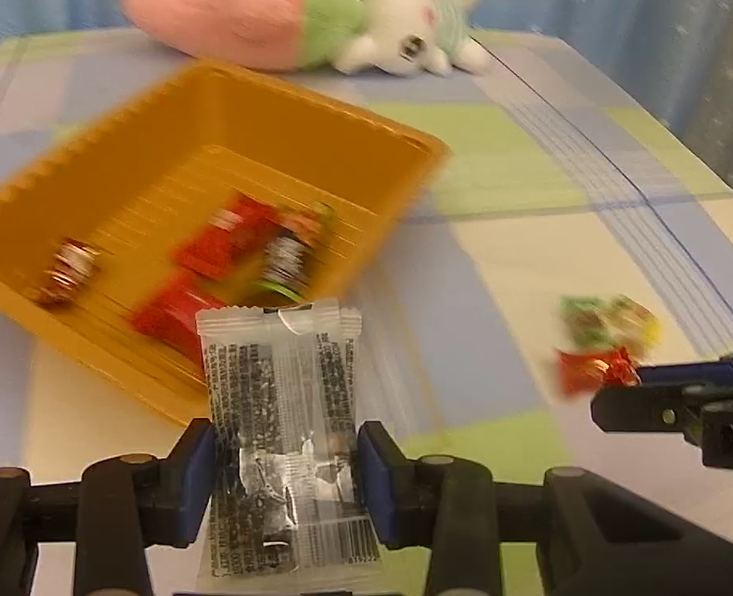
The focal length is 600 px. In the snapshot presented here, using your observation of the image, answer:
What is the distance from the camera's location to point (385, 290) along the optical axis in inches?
15.35

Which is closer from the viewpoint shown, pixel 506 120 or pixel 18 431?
pixel 18 431

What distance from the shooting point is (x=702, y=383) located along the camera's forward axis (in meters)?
0.216

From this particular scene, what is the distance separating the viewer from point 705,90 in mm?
1176

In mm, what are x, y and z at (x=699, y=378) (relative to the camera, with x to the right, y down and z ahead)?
(139, 33, 220)

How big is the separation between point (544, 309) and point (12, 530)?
372 millimetres

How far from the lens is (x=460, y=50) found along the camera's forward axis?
639 mm

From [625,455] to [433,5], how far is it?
48.7 centimetres

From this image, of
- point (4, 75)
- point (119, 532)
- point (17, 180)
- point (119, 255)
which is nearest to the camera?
point (119, 532)

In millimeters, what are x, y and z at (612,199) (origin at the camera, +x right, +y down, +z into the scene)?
(228, -88, 513)

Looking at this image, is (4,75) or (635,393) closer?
(635,393)

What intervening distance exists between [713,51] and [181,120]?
119.4cm

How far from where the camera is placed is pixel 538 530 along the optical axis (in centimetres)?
9.4

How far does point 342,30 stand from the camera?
0.552m

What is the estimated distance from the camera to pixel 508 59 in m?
0.710

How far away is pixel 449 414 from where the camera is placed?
329 millimetres

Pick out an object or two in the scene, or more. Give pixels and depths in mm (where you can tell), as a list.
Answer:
- clear sachet [283, 422]
- orange basket [112, 157]: 373 mm

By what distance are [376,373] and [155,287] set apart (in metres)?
0.146
